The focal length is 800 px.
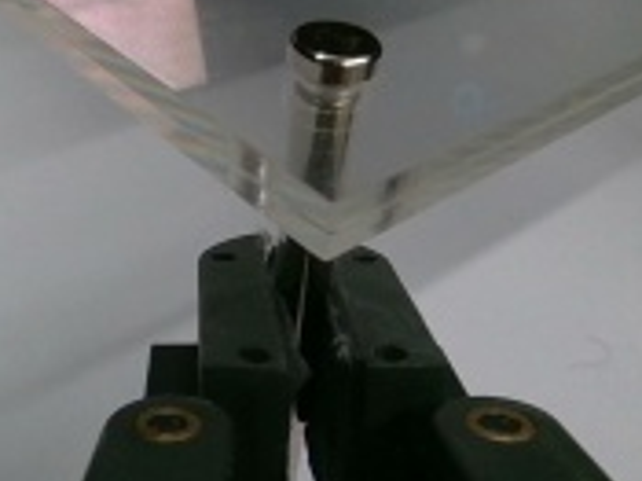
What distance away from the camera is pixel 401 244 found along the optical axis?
0.701 ft

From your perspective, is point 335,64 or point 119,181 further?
point 119,181

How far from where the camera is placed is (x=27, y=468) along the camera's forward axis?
0.472ft

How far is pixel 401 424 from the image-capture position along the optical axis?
0.253 feet

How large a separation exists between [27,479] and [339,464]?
0.291 feet

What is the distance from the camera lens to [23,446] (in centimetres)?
14.6

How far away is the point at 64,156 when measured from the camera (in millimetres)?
191

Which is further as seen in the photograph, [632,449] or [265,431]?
[632,449]

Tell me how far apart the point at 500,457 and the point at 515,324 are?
0.148 meters

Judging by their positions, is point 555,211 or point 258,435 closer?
point 258,435

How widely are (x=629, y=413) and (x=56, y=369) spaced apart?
14.2 centimetres

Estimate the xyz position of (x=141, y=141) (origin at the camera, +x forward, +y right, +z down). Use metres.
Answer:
(0.203, -0.046, -0.025)

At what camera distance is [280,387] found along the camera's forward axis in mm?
76

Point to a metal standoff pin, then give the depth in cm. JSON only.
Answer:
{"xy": [332, 100], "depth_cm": 8.4}

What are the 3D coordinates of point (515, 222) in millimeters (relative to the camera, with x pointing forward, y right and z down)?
(235, 55, -5)

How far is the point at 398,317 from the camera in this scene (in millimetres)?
87

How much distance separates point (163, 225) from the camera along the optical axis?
0.622ft

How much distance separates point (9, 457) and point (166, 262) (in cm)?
5.9
